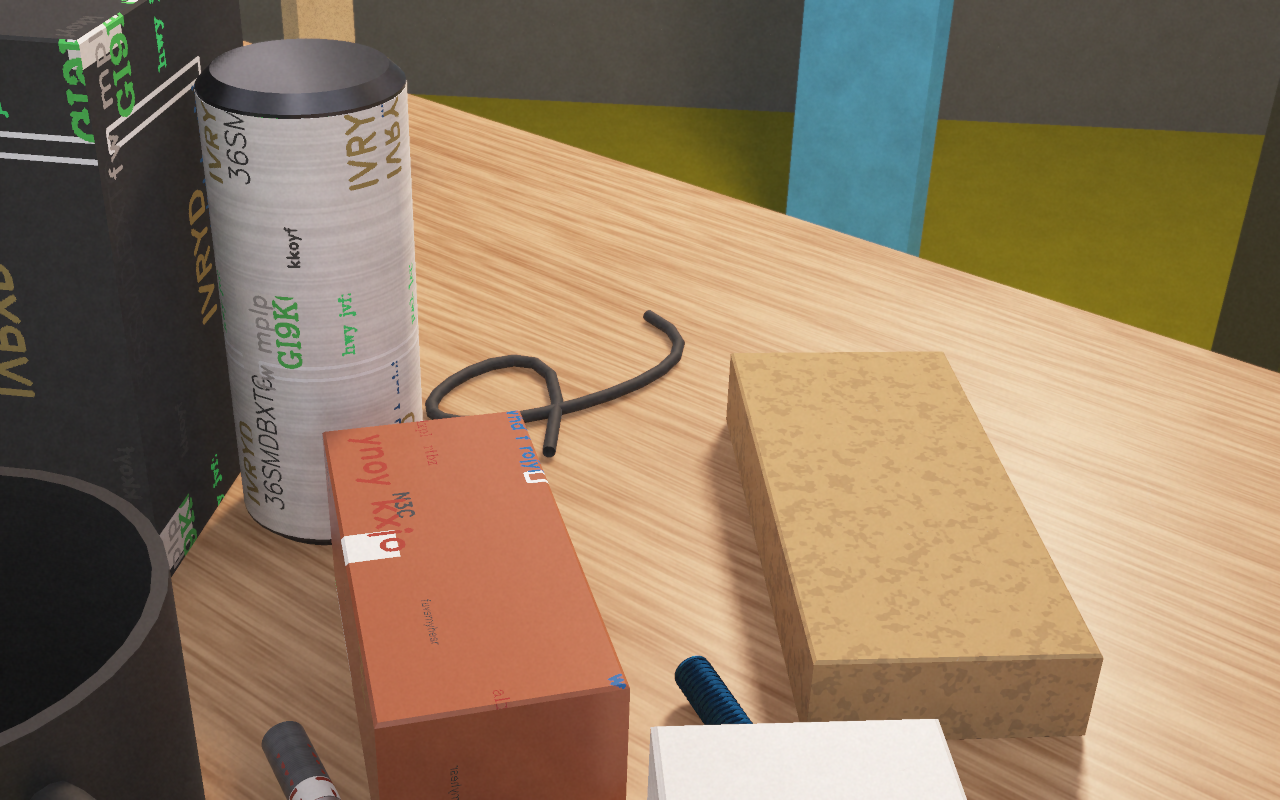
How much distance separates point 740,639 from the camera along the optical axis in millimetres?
400

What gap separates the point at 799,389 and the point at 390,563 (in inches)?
6.58

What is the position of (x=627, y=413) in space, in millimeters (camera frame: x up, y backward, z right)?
(-4, -500, -4)

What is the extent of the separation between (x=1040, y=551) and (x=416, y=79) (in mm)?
3353

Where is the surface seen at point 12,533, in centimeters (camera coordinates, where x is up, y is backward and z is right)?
(-2.7, -30.6, -12.8)

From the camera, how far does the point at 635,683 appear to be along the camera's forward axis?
38.4cm

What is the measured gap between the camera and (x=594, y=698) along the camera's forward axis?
1.010 feet

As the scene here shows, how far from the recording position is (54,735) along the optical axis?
241 mm

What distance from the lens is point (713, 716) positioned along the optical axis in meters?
0.358

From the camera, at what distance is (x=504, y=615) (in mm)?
327

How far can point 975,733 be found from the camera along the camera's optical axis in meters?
0.368

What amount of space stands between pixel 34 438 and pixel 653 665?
17.1cm

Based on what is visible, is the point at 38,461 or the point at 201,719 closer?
the point at 201,719

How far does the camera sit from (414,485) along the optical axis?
14.56 inches

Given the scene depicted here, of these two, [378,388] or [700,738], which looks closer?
[700,738]

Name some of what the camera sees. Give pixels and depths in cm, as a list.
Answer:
- box (470,618): 32.6 cm

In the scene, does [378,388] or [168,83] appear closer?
[168,83]

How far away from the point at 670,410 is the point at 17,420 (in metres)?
0.206
